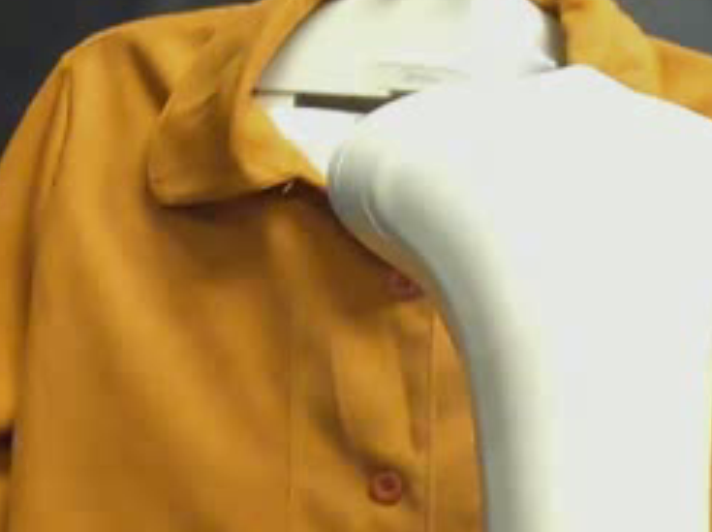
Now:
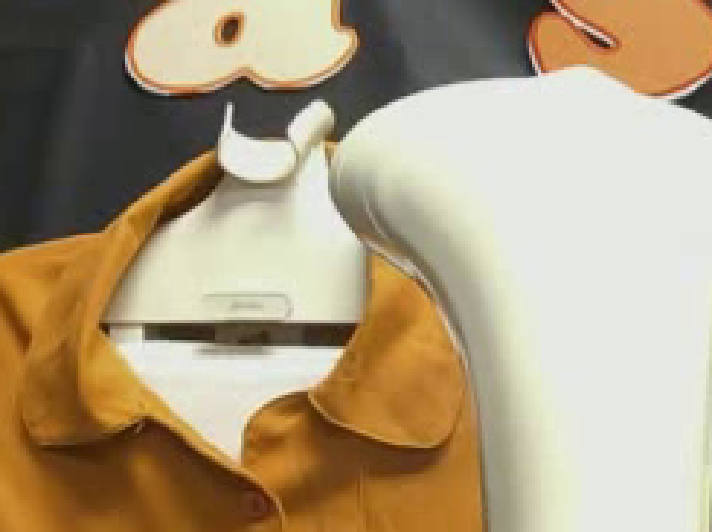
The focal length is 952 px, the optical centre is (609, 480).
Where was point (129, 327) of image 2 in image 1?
[279, 95]
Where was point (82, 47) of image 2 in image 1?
out of view
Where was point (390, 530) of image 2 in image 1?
hidden
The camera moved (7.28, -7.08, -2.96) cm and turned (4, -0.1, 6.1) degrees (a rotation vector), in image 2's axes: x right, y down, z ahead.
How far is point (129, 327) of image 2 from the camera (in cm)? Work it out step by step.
In image 1: (279, 95)
Lens distortion: too large to triangulate
Depth by eye ≈ 43.7 cm
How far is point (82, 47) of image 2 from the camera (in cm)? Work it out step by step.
In image 1: out of view, so can't triangulate
Depth by eye ≈ 75.9 cm
